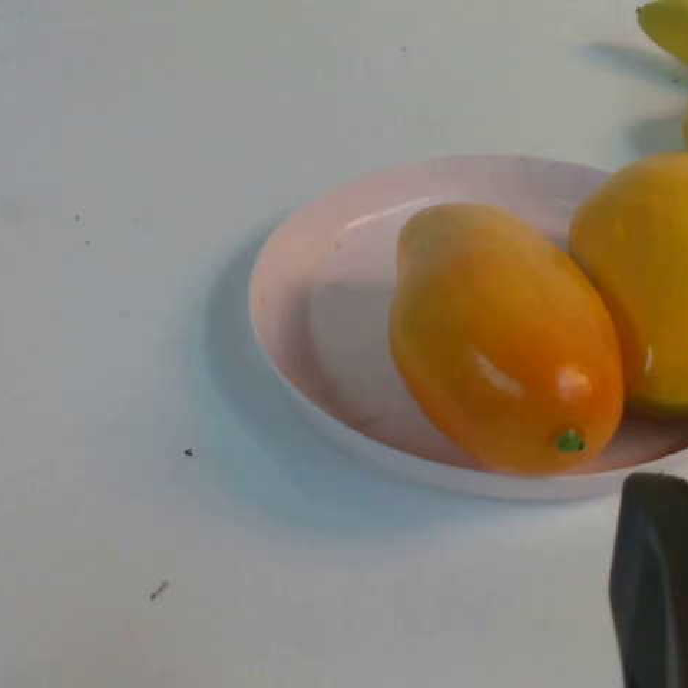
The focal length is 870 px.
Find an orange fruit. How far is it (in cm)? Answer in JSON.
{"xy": [502, 336], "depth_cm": 23.3}
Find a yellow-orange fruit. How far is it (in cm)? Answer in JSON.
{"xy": [684, 281], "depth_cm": 26.0}
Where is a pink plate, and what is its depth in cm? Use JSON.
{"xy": [287, 271], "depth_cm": 33.7}
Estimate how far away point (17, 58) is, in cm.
50.7
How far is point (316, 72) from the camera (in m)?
0.49
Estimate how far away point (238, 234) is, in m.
0.37
